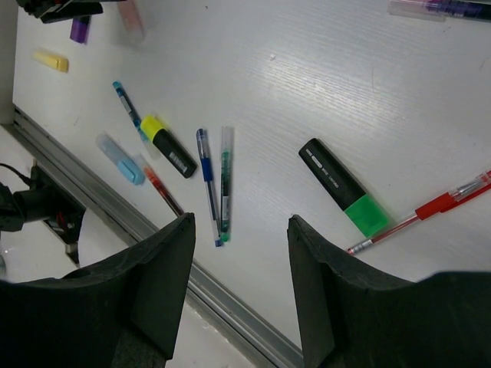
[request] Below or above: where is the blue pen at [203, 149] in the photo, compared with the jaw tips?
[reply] In the photo, the blue pen at [203, 149] is above the jaw tips.
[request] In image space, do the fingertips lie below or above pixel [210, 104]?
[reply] The fingertips appear below pixel [210, 104] in the picture.
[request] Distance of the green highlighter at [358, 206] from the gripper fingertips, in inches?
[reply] The fingertips are 6.3 inches from the green highlighter at [358, 206].
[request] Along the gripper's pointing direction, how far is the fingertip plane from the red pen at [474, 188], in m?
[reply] The red pen at [474, 188] is 0.065 metres ahead.
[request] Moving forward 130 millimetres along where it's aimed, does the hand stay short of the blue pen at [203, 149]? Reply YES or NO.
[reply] YES
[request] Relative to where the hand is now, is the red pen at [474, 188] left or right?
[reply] Right, no doubt.
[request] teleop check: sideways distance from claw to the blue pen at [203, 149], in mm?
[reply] Roughly 56 millimetres left.
